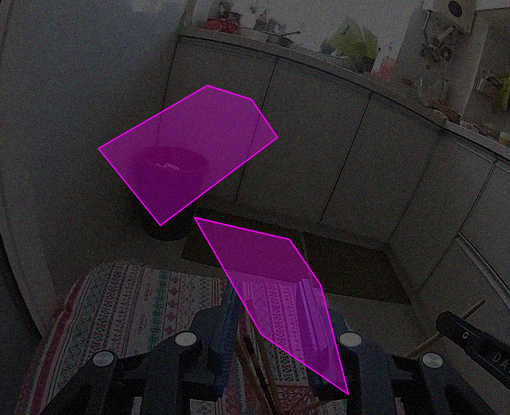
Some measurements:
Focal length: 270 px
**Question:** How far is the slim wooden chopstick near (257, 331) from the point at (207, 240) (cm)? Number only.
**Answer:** 83

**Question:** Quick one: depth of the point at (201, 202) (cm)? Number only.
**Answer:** 122

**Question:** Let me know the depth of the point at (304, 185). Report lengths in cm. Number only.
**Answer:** 116

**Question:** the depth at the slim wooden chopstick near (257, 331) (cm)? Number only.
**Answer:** 25

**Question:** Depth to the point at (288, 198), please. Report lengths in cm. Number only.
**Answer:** 120

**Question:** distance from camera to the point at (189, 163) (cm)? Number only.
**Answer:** 104

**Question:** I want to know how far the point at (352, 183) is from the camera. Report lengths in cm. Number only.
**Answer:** 114

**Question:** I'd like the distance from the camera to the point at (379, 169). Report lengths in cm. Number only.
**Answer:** 110

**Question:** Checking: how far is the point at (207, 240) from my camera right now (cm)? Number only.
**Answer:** 106

